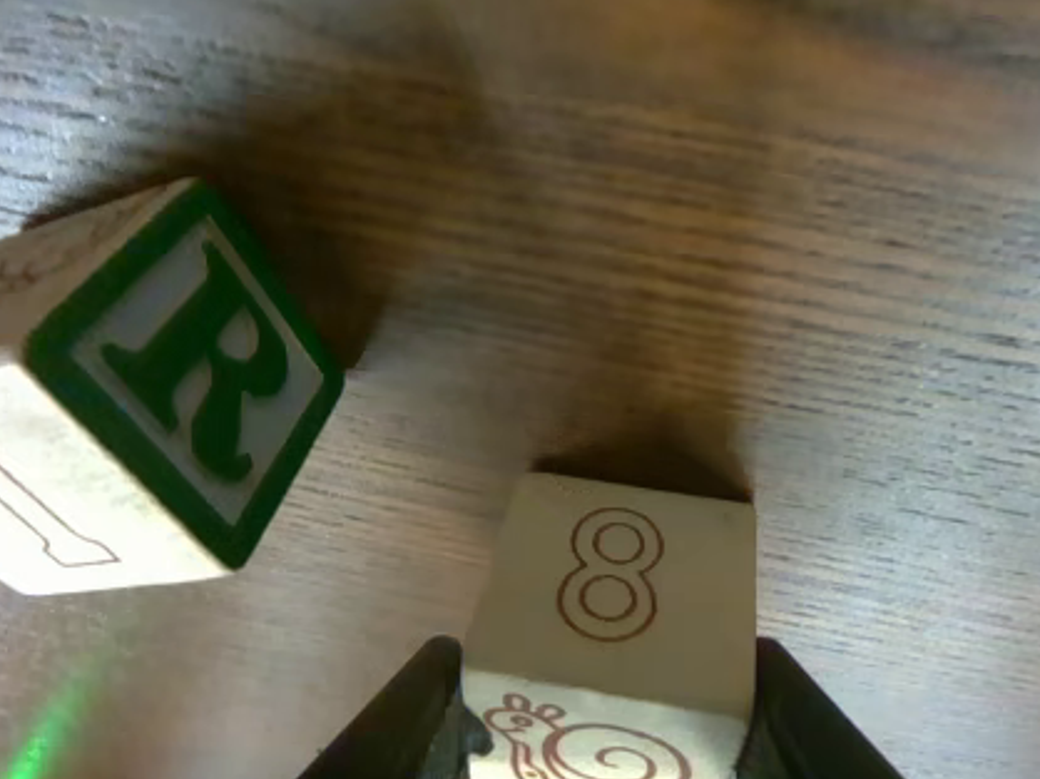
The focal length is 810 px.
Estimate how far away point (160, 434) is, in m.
0.07
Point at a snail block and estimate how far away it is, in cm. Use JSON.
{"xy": [608, 665], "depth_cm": 8.3}
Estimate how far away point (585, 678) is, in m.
0.08
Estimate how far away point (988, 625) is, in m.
0.11
